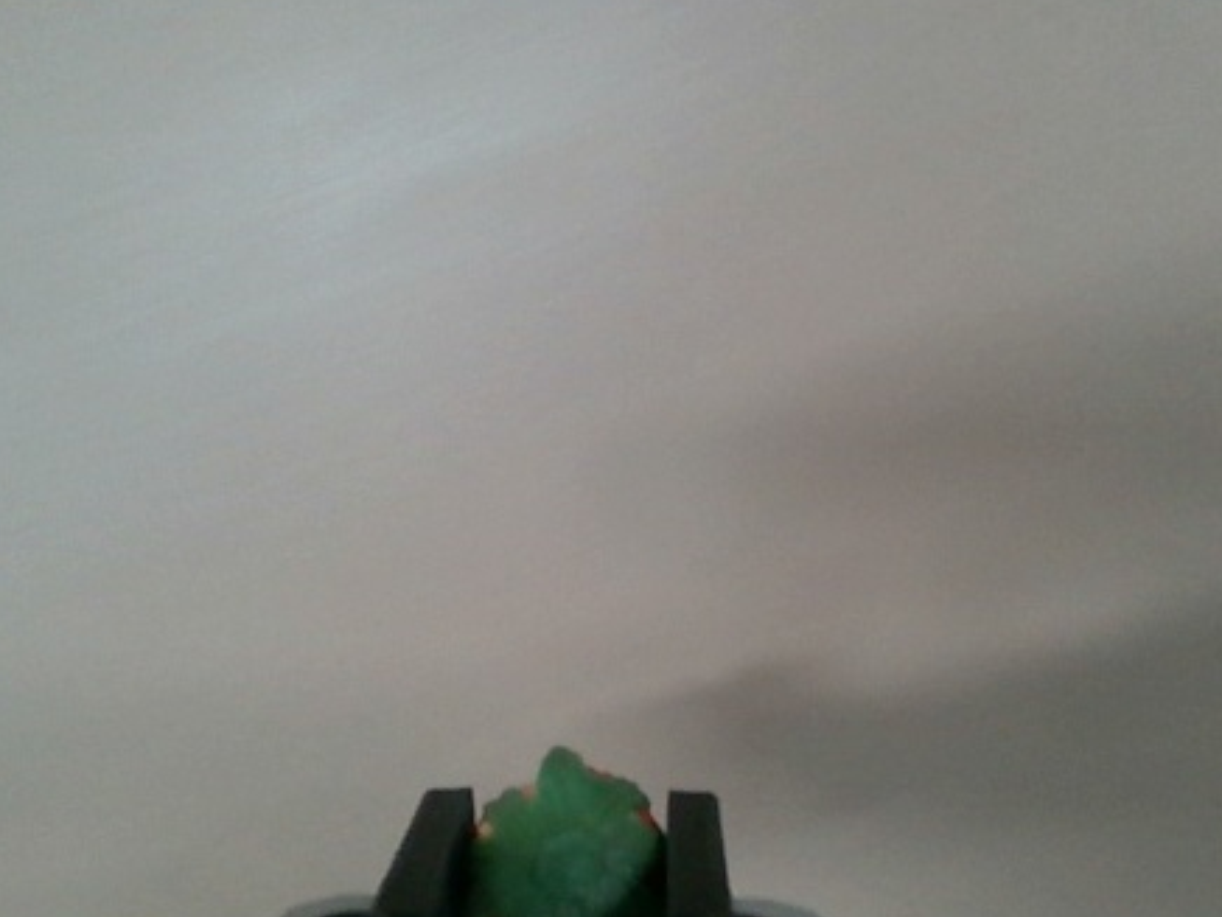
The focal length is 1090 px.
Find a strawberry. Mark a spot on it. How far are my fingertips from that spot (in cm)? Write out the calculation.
Where the fingertips would meet: pixel (574, 856), depth ≈ 16.4 cm
Strawberry: pixel (567, 851), depth ≈ 13.5 cm
Ahead = object depth - fingertip depth = 13.5 - 16.4 = -2.9 cm
Right of the fingertips ≈ 0.1 cm
Down from the fingertips ≈ -1.1 cm
Total distance = sqrt(ahead^2 + right^2 + down^2) = sqrt((-2.9)^2 + 0.1^2 + (-1.1)^2) = 3.1 cm
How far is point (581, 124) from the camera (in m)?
0.203
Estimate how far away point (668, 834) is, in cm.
14.4
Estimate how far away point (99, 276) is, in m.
0.219
